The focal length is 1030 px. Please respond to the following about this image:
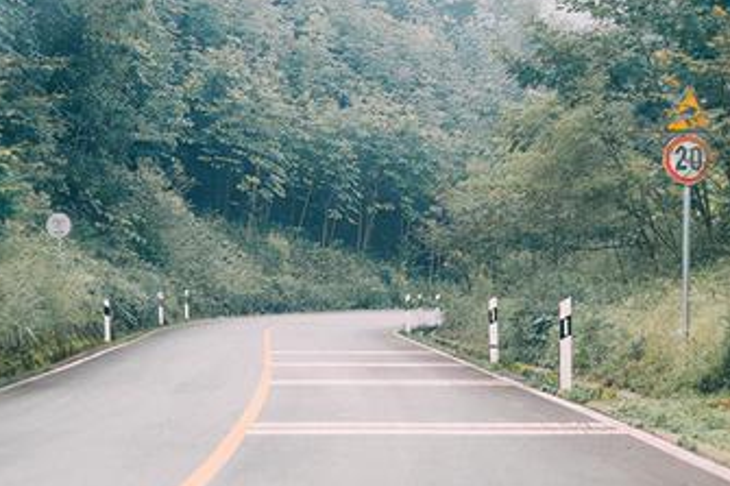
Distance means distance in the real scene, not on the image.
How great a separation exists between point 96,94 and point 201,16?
85.3 ft

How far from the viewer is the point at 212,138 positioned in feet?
180

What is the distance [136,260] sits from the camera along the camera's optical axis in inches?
1451

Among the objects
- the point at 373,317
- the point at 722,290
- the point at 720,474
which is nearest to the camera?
the point at 720,474

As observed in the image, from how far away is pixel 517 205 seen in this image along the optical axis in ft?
70.3

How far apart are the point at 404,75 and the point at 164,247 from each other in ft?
129

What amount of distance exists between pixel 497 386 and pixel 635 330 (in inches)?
78.5

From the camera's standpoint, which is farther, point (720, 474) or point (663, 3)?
point (663, 3)

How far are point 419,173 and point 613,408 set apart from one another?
5647 centimetres

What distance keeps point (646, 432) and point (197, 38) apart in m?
52.0

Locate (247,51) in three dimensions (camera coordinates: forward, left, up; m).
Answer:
(63.27, 7.29, 11.88)

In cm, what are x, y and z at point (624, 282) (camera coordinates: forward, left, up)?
(1931, -485, -72)

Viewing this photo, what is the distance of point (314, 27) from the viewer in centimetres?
7034

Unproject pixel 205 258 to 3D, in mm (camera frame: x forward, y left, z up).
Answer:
(45843, 7019, -640)

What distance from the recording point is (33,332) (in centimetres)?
1789

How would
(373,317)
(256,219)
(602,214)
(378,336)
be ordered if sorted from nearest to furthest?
1. (602,214)
2. (378,336)
3. (373,317)
4. (256,219)

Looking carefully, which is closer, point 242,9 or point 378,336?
point 378,336

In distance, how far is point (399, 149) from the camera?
2597 inches

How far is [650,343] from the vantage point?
13053 millimetres

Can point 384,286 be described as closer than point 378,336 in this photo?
No

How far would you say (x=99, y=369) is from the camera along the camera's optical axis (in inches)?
664

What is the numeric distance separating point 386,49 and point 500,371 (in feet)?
205

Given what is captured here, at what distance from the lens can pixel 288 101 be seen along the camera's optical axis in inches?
2464
